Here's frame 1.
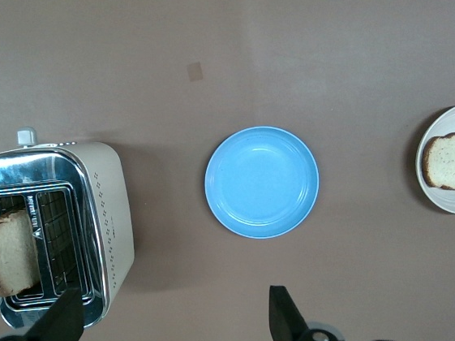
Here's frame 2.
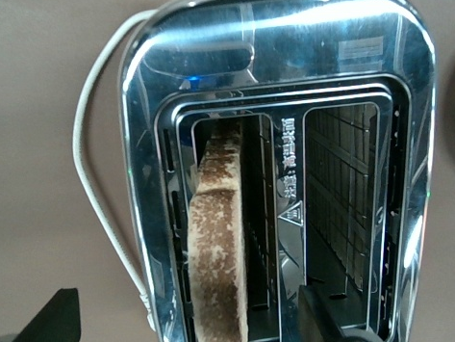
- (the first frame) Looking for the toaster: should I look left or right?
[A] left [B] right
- [A] left
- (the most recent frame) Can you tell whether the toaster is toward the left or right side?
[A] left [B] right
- [B] right
